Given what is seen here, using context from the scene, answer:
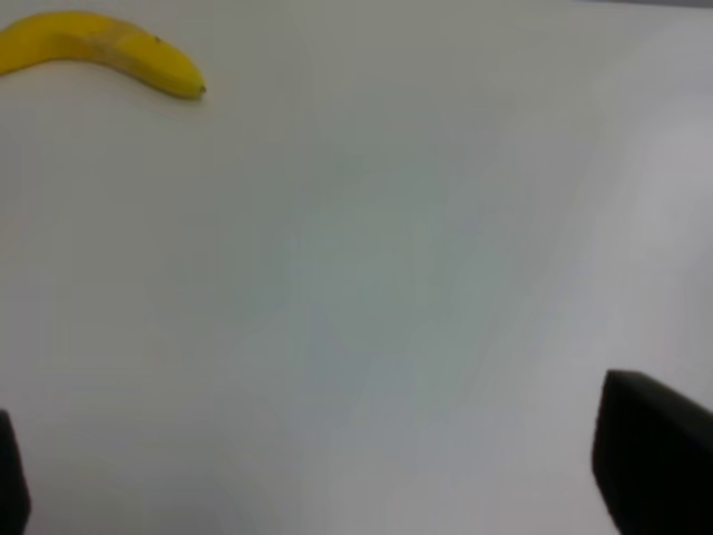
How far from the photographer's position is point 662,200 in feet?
1.544

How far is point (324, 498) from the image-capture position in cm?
35.6

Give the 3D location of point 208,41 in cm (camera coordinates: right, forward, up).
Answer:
(-12.4, 55.2, 19.2)

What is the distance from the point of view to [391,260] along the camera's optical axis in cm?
44.0

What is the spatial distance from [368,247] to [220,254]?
0.313 ft

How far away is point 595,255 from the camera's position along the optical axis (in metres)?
0.444

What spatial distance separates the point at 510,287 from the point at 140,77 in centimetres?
30.7

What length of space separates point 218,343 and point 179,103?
0.205m

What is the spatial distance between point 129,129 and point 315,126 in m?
0.133

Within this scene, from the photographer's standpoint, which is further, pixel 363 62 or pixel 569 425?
pixel 363 62

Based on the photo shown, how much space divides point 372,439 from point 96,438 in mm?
149

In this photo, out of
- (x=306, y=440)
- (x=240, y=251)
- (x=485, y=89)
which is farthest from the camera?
(x=485, y=89)

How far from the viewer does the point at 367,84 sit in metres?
0.529

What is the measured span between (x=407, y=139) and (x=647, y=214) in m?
0.173

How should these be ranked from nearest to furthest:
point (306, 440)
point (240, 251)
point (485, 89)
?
point (306, 440) → point (240, 251) → point (485, 89)

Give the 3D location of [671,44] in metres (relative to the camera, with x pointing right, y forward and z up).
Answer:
(0.251, 0.562, 0.193)

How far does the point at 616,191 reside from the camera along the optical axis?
0.474 m

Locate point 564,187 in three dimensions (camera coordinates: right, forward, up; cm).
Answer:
(13.9, 47.5, 6.5)

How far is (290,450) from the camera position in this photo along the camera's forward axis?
14.56 inches

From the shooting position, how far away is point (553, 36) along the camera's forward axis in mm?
564

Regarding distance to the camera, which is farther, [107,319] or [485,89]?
[485,89]

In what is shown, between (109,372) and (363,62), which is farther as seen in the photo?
(363,62)

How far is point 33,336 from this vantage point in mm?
403
